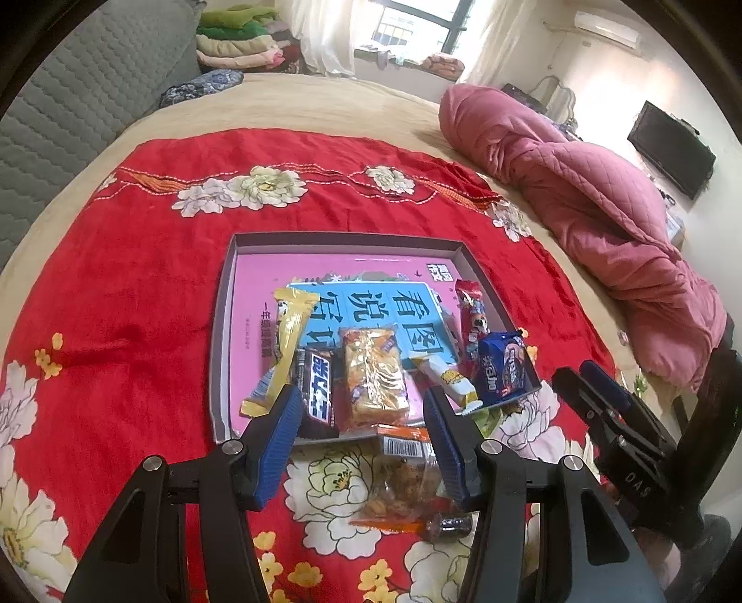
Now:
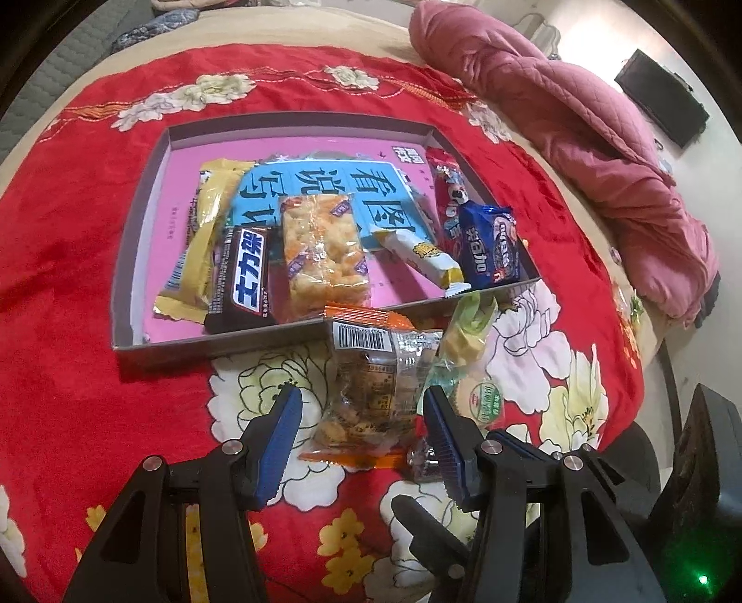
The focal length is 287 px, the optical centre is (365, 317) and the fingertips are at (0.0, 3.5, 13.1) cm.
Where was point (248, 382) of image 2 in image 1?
[315, 470]
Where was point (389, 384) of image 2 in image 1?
[419, 479]
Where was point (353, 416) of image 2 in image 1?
[392, 498]
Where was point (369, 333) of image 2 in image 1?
[407, 444]
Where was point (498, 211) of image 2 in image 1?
[510, 336]
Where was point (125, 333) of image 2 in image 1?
[221, 430]
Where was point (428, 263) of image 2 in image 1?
[451, 389]
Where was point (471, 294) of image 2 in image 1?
[482, 410]
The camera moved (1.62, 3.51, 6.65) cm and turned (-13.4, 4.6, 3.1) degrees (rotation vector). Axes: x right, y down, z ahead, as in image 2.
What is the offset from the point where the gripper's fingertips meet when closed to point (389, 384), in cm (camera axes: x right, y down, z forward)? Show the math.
Match in image 1: (419, 479)
Lens distortion: too large to triangulate
Depth by eye ≈ 13.3 cm
Right of the camera = (x - centre x) * depth / focal length = (389 - 365) * 13.3 / 287 = 1.1 cm
Down from the camera = (y - centre y) * depth / focal length = (384 - 317) * 13.3 / 287 = 3.1 cm
From the fingertips = (right, down, depth) - fingertips = (1.1, 3.1, 13.3) - (0.0, 3.5, 13.1) = (1.1, -0.4, 0.2) cm
If I closed now, would that point be between the fingertips? yes
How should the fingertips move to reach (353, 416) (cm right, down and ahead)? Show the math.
Match in image 1: (392, 498)
Lens distortion: too large to triangulate
Depth by eye ≈ 13.4 cm
Right of the camera ≈ -0.6 cm
Down from the camera ≈ 4.8 cm
From the fingertips = (right, down, depth) - fingertips = (-0.6, 4.8, 13.4) - (0.0, 3.5, 13.1) = (-0.6, 1.3, 0.3) cm
If I closed now, would that point be between the fingertips? maybe
